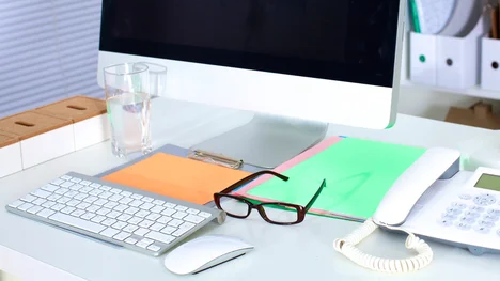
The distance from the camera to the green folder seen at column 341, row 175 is 1.78 m.
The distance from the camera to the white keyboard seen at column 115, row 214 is 1.66 m.
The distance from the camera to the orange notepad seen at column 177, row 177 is 1.80 m.
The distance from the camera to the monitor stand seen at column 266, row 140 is 1.92 m.
